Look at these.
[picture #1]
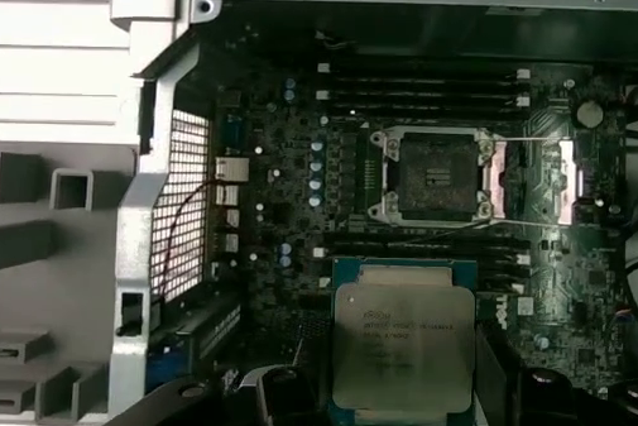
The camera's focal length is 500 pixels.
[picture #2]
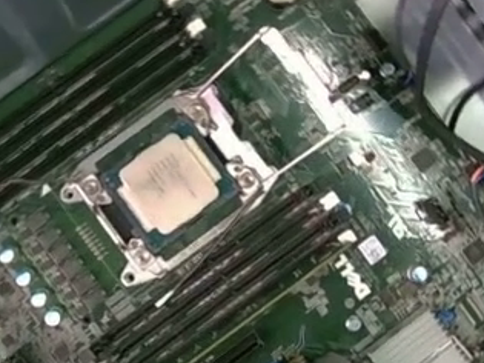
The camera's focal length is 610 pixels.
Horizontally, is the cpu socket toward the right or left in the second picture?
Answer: Left.
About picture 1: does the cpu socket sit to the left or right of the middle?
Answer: Right.
